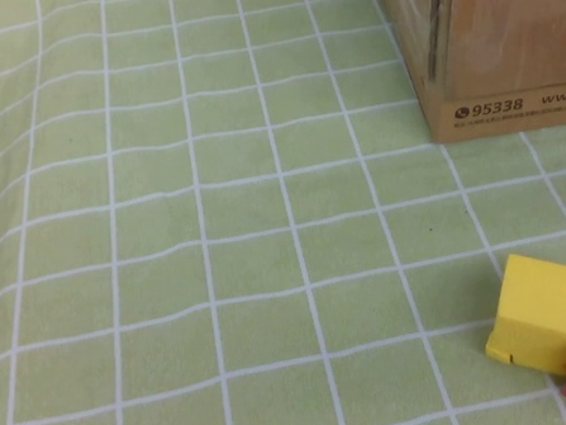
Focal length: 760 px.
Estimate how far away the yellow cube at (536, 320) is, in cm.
36.3
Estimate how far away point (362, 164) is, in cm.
47.0
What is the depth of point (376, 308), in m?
0.40
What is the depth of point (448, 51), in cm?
41.4
